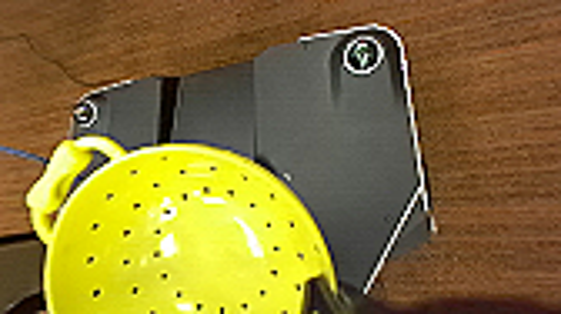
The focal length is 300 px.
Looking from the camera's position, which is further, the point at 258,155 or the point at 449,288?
the point at 449,288

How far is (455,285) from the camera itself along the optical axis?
0.593m

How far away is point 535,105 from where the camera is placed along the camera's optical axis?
572mm

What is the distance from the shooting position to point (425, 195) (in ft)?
1.269

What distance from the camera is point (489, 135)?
59.9 centimetres

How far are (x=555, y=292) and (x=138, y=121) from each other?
82.0cm

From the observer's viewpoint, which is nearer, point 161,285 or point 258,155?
point 161,285

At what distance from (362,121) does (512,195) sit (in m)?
0.394

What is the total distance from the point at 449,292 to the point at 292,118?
0.478m

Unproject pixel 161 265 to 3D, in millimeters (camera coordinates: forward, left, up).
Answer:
(147, 58, -53)

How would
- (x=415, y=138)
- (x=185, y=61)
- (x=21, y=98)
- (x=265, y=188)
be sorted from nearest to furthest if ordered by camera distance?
(x=265, y=188), (x=415, y=138), (x=185, y=61), (x=21, y=98)

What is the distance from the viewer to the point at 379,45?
16.77 inches

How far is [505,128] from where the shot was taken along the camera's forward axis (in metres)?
0.590

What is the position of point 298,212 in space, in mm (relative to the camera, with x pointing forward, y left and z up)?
(126, -8, -23)

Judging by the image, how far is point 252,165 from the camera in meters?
0.125

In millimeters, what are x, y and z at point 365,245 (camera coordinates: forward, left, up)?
(385, -109, -113)

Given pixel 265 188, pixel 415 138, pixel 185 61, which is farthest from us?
pixel 185 61

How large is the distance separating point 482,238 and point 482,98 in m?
0.281

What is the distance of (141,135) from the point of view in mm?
554

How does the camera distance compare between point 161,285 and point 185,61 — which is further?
point 185,61

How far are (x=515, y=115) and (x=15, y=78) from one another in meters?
1.539

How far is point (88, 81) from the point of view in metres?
0.955

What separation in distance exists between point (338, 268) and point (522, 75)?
54.1cm
